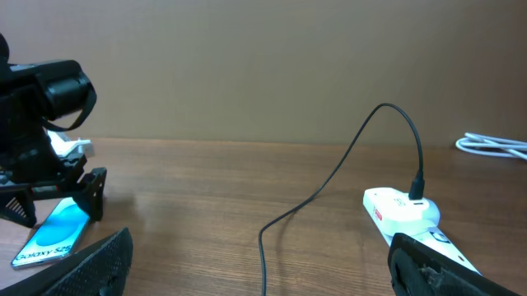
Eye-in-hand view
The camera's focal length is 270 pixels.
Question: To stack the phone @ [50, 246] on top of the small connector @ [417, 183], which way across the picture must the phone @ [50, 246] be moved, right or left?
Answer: right

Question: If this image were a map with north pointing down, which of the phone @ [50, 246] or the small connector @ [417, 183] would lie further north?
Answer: the phone

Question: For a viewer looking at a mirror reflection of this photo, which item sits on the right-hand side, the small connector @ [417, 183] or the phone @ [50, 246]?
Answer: the phone

